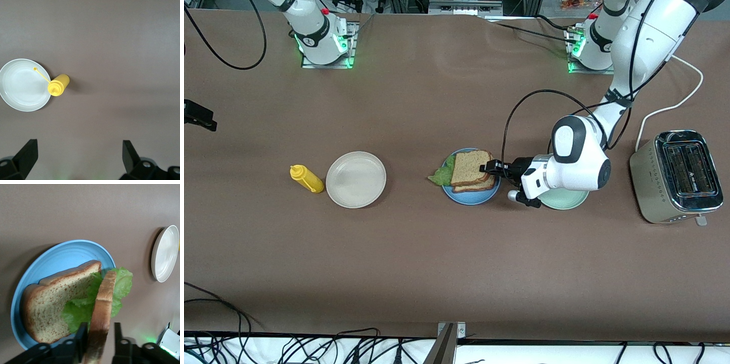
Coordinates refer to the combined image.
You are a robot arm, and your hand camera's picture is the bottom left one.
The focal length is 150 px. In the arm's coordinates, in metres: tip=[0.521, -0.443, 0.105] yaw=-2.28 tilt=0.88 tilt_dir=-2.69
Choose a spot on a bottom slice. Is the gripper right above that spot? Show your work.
Bottom slice: at (53, 304)
Where the gripper would land: (57, 301)
Gap right in the picture ~ -0.007 m
Gap up in the picture ~ -0.002 m
Picture right, in the arm's axes = (cos(yaw), sin(yaw)) = (cos(-2.28), sin(-2.28)) = (-0.651, -0.759)
Picture up, in the arm's axes = (-sin(yaw), cos(yaw)) = (0.759, -0.651)
Move = gap right * picture right + gap up * picture up = -0.007 * (-0.651, -0.759) + (-0.002) * (0.759, -0.651) = (0.003, 0.007) m
New position = tip + move = (0.521, -0.443) + (0.003, 0.007) = (0.524, -0.436) m
Length of the move = sqrt(0.003**2 + 0.007**2) = 0.008 m
Lined up (within 0.02 m)? 0.008 < 0.02, so yes
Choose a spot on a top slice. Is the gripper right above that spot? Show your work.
Top slice: at (103, 300)
Where the gripper would land: (57, 301)
Gap right in the picture ~ 0.011 m
Gap up in the picture ~ 0.032 m
Picture right, in the arm's axes = (cos(yaw), sin(yaw)) = (cos(-2.28), sin(-2.28)) = (-0.651, -0.759)
Picture up, in the arm's axes = (-sin(yaw), cos(yaw)) = (0.759, -0.651)
Move = gap right * picture right + gap up * picture up = 0.011 * (-0.651, -0.759) + 0.032 * (0.759, -0.651) = (0.017, -0.029) m
New position = tip + move = (0.521, -0.443) + (0.017, -0.029) = (0.538, -0.472) m
Length of the move = sqrt(0.017**2 + (-0.029)**2) = 0.034 m
Lined up (within 0.02 m)? 0.034 >= 0.02, so no
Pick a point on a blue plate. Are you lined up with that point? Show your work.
Blue plate: at (64, 251)
Where the gripper would land: (57, 301)
Gap right in the picture ~ 0.032 m
Gap up in the picture ~ 0.068 m
Picture right, in the arm's axes = (cos(yaw), sin(yaw)) = (cos(-2.28), sin(-2.28)) = (-0.651, -0.759)
Picture up, in the arm's axes = (-sin(yaw), cos(yaw)) = (0.759, -0.651)
Move = gap right * picture right + gap up * picture up = 0.032 * (-0.651, -0.759) + 0.068 * (0.759, -0.651) = (0.031, -0.069) m
New position = tip + move = (0.521, -0.443) + (0.031, -0.069) = (0.552, -0.512) m
Length of the move = sqrt(0.031**2 + (-0.069)**2) = 0.076 m
Lined up (within 0.02 m)? 0.076 >= 0.02, so no
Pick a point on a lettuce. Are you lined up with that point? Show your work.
Lettuce: at (120, 281)
Where the gripper would land: (57, 301)
Gap right in the picture ~ 0.107 m
Gap up in the picture ~ 0.005 m
Picture right, in the arm's axes = (cos(yaw), sin(yaw)) = (cos(-2.28), sin(-2.28)) = (-0.651, -0.759)
Picture up, in the arm's axes = (-sin(yaw), cos(yaw)) = (0.759, -0.651)
Move = gap right * picture right + gap up * picture up = 0.107 * (-0.651, -0.759) + 0.005 * (0.759, -0.651) = (-0.066, -0.084) m
New position = tip + move = (0.521, -0.443) + (-0.066, -0.084) = (0.455, -0.527) m
Length of the move = sqrt((-0.066)**2 + (-0.084)**2) = 0.107 m
Lined up (within 0.02 m)? 0.107 >= 0.02, so no
